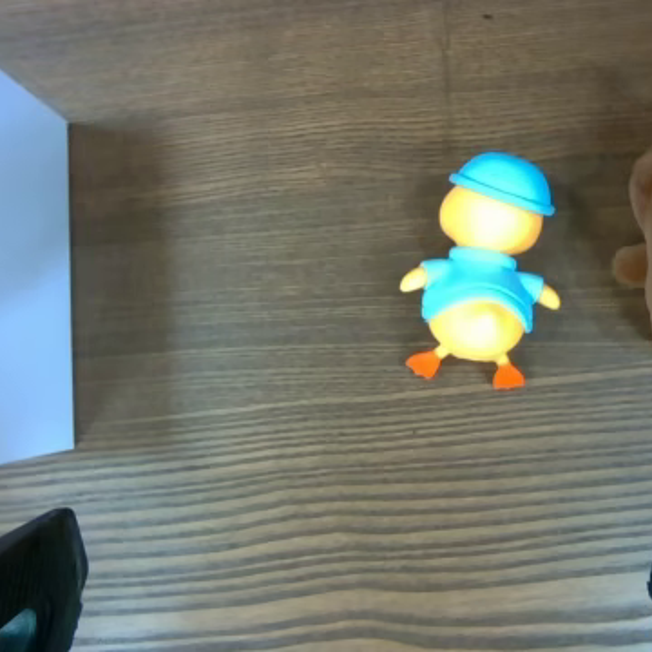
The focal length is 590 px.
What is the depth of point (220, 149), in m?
0.335
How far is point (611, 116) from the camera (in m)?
0.329
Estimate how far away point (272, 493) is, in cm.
31.7
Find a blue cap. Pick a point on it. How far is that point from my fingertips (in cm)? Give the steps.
Where the fingertips would meet: at (377, 540), depth: about 9.5 cm
Blue cap: at (498, 174), depth: about 27.9 cm
Forward = object depth - fingertip depth = 27.9 - 9.5 = 18.4 cm
Right of the fingertips: about 5.7 cm
Down from the fingertips: about -10.6 cm
Distance = sqrt(forward^2 + right^2 + down^2) = sqrt(18.4^2 + 5.7^2 + (-10.6)^2) = 22.0 cm
